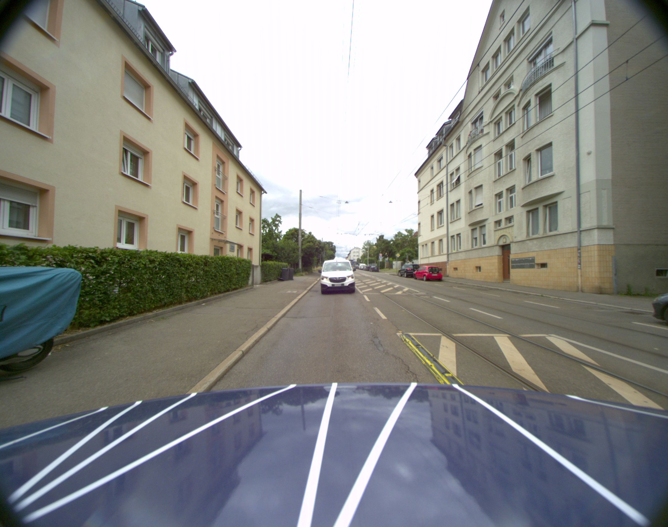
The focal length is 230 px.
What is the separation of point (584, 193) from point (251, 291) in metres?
17.3

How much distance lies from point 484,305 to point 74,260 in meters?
11.4

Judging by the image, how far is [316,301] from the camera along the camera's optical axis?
10.3 meters

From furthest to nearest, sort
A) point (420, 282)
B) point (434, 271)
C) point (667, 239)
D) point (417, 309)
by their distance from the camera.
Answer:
point (434, 271)
point (420, 282)
point (667, 239)
point (417, 309)

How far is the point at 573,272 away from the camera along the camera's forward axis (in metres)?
11.8

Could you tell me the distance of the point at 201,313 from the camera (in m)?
7.18

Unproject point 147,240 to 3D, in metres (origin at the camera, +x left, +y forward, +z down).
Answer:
(7.34, 9.15, -0.99)

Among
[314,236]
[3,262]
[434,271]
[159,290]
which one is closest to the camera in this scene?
[3,262]

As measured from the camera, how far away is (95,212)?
717 centimetres

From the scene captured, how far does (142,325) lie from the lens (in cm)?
552

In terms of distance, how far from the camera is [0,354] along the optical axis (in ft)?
8.53

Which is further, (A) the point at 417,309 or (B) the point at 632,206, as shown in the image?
(B) the point at 632,206

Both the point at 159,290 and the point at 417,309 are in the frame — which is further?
the point at 417,309

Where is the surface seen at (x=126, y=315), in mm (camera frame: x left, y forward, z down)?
(4778, 5365, 1137)

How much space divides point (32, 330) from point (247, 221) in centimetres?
1746

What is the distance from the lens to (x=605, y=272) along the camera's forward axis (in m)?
10.7

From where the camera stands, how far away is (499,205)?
1765cm

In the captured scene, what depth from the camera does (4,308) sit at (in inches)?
101

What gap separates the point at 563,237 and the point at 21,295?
18.5 m

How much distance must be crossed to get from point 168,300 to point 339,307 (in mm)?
5150

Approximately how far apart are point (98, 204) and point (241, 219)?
11156 mm

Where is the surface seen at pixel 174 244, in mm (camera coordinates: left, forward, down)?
(7306, 10687, -1003)
